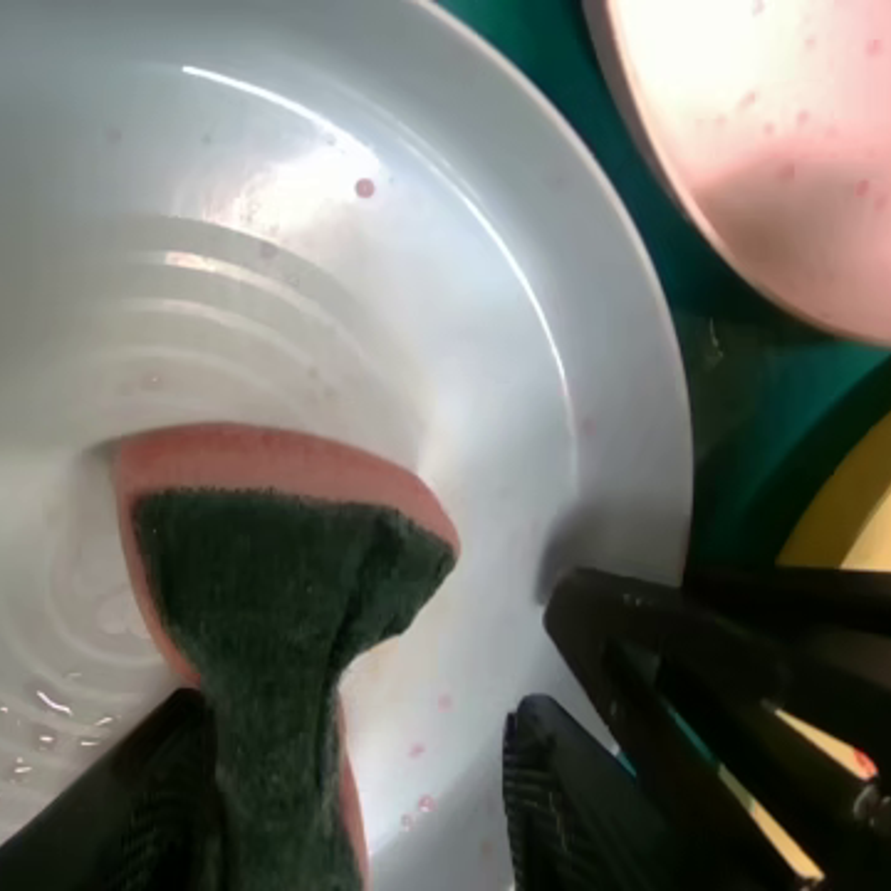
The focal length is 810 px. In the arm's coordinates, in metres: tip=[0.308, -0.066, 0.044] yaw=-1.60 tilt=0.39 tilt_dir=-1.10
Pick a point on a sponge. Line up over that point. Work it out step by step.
Sponge: pixel (290, 540)
Spot straight below the gripper: (312, 663)
Error right in the image ≈ -0.003 m
Error up in the image ≈ 0.018 m
Image right, in the arm's axes = (cos(yaw), sin(yaw)) = (cos(-1.60), sin(-1.60)) = (-0.029, -1.000)
Image up, in the arm's axes = (-sin(yaw), cos(yaw)) = (1.000, -0.029)
Move = error right × image right + error up × image up = -0.003 × (-0.029, -1.000) + 0.018 × (1.000, -0.029) = (0.018, 0.002) m
Target = tip + move = (0.308, -0.066) + (0.018, 0.002) = (0.326, -0.064) m
Length of the move = √(0.018² + 0.002²) = 0.018 m
Already lined up (within 0.02 m)? 0.018 < 0.02, so yes
